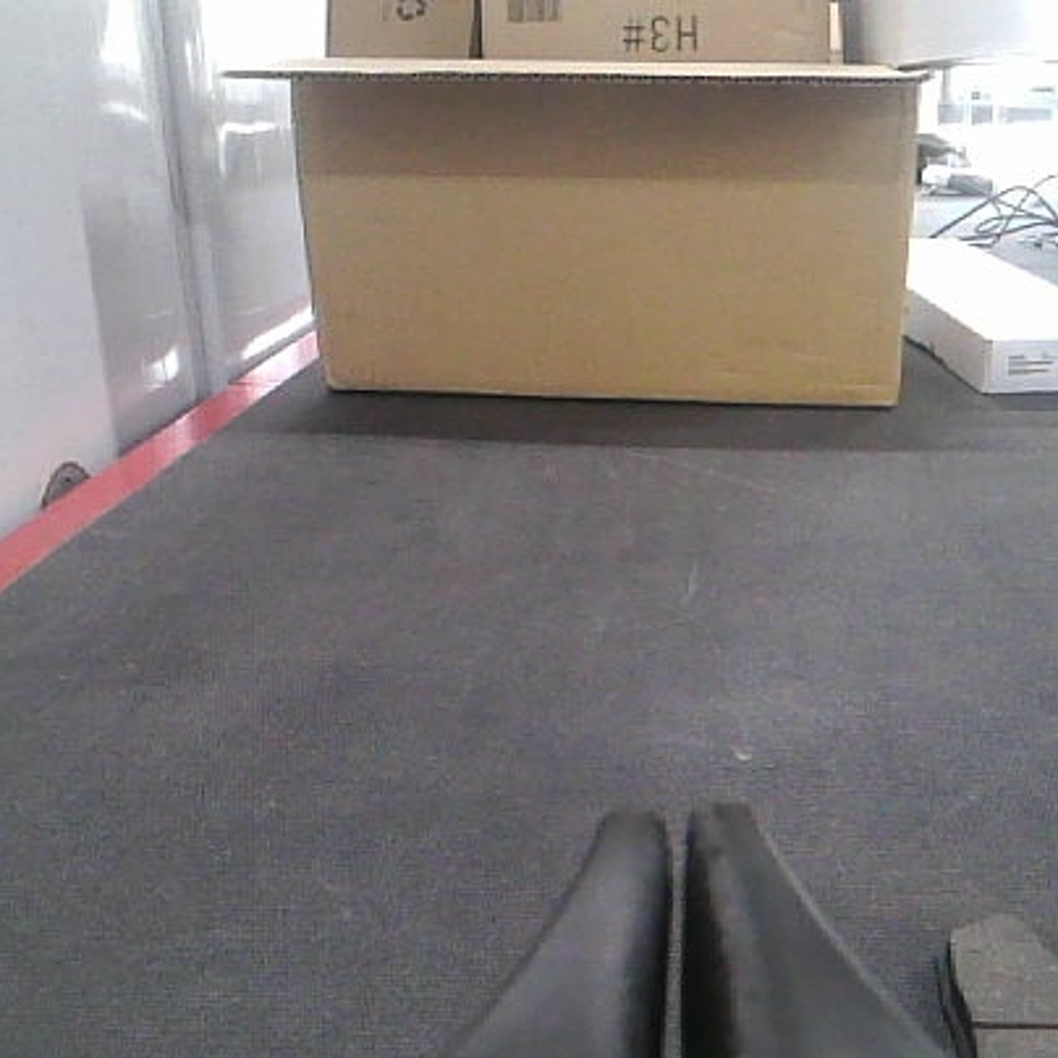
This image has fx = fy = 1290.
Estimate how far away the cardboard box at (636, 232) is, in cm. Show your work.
True span ~ 44.5 cm
Edge pixels: (308, 228), (905, 236)
Span in the image = sqrt((905 - 308)**2 + (236 - 228)**2) = 597 px
Distance = focal length * true span / span in the image = 1290 * 44.5 / 597 = 96.2 cm
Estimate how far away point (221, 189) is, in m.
1.112
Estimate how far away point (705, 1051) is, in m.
0.087
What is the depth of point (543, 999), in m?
0.086
